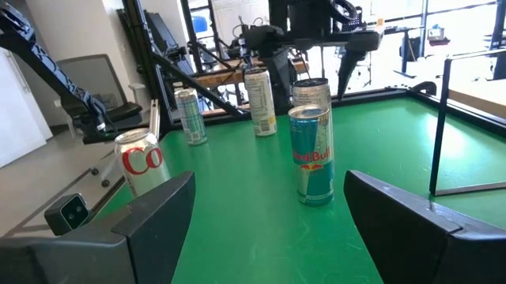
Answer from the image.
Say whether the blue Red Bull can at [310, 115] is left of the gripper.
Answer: no
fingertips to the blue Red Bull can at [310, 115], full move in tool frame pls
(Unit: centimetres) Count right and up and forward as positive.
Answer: 6.2, -2.7, 21.5
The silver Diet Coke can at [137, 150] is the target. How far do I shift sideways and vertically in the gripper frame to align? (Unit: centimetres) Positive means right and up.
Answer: -17.7, -8.8
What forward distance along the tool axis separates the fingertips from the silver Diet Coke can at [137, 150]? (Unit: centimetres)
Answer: 25.1
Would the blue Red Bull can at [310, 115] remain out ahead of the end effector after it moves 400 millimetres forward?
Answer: no
